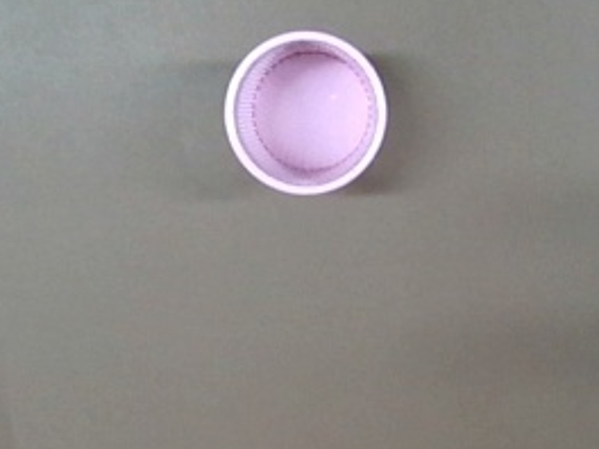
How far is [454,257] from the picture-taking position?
60.4cm

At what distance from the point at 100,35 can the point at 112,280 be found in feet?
0.541

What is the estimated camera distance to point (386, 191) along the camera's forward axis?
60.0cm

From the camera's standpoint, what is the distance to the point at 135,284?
0.617m

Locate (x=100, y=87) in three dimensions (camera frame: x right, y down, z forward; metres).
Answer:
(-0.132, -0.091, 0.599)

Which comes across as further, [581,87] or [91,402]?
[91,402]

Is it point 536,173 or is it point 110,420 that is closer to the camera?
point 536,173

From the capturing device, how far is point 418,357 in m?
0.614

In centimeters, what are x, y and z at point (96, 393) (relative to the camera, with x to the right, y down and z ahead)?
(-14.5, 12.2, 62.9)

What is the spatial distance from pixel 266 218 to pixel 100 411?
7.29 inches

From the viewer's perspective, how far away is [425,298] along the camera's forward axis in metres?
0.608

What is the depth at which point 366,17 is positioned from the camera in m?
0.585

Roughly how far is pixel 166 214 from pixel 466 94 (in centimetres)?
21.8

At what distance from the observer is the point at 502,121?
59.0 cm

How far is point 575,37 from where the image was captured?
0.580m

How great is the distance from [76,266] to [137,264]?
43 mm

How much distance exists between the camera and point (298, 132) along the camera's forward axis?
0.592 m

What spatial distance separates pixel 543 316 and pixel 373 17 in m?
0.235

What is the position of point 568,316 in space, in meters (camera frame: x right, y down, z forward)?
(0.188, 0.064, 0.605)

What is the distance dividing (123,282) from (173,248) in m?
0.043
